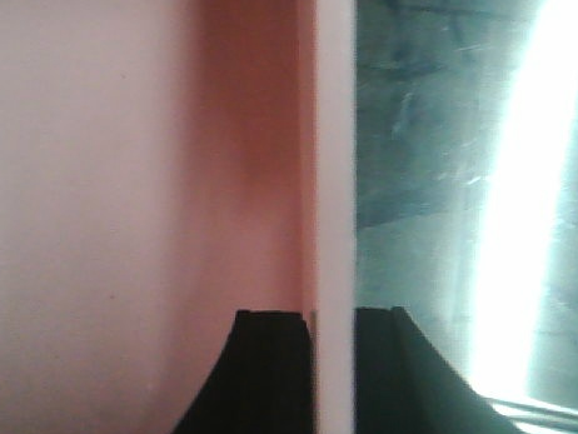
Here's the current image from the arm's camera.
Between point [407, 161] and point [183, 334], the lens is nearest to point [183, 334].
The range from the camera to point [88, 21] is 17 cm.
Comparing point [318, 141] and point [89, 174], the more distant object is point [89, 174].
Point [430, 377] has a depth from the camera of 9 cm.
